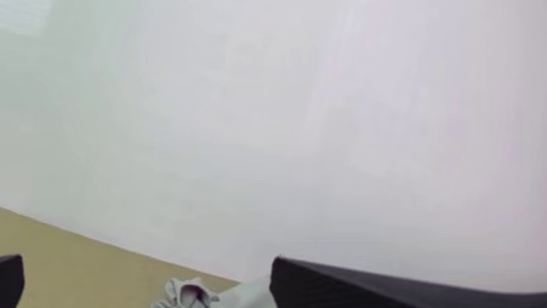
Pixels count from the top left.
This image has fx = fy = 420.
Has pixel (311, 170) got more than 40 inches of space between it and the camera?
no
Estimate the camera's range to pixel (267, 295). In inches, please.
18.6 inches
Along the camera's viewing axis, how much farther is pixel (497, 285) than pixel (314, 235) in inches?
6.8 inches
Checking: how far is pixel (267, 295) from pixel (6, 103) in inches?
16.2 inches
Camera-to-pixel (422, 238) range in inches?
28.1 inches
Is pixel (6, 103) more than 34 inches from where the picture was taken?
no
Does the gap between the lens and pixel (107, 200) exceed 30 inches?
no
